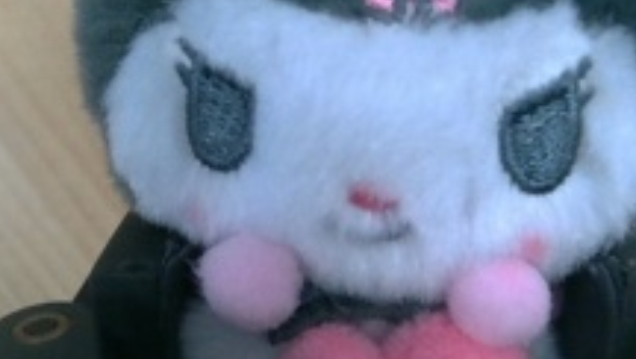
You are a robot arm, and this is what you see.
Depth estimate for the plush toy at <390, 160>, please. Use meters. 0.066 m.
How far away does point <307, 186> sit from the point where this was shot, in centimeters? 6.8 cm.
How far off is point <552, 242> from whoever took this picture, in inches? 2.8 in.
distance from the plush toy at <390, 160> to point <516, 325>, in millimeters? 23 mm.
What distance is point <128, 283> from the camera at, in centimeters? 7.2 cm.
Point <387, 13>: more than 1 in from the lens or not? Yep.
